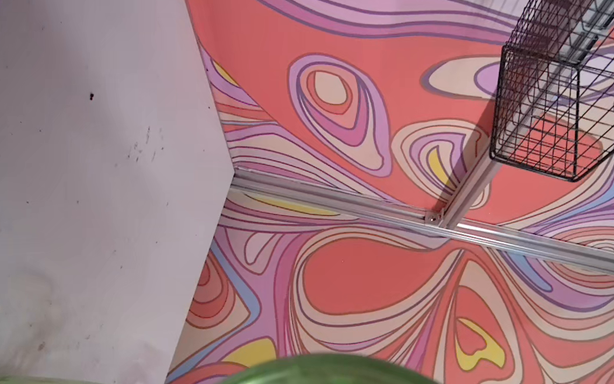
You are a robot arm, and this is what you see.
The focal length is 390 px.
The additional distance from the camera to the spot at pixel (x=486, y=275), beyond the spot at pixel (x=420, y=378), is 69.7 cm.
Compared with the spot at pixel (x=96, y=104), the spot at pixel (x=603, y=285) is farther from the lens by 38.2 cm.
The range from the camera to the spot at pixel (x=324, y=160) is 76.4 cm.
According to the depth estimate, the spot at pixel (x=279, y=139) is 74.2 cm from the camera.
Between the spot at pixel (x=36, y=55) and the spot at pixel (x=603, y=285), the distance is 95.6 cm.
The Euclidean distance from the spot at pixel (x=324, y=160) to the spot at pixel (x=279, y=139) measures 9.3 cm.
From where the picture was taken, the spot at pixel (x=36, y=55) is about 30.3 cm away.
